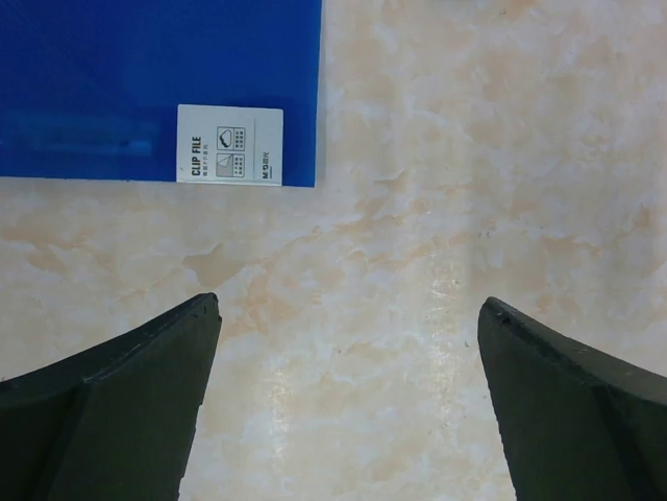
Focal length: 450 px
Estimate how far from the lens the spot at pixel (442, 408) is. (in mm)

354 mm

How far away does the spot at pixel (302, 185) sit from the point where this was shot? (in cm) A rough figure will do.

33 cm

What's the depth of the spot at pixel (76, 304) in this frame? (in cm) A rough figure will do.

32 cm

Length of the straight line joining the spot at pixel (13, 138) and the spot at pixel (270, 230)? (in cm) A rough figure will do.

18 cm

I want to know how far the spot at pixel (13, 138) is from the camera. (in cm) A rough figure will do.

31 cm

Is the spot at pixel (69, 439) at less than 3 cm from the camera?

no

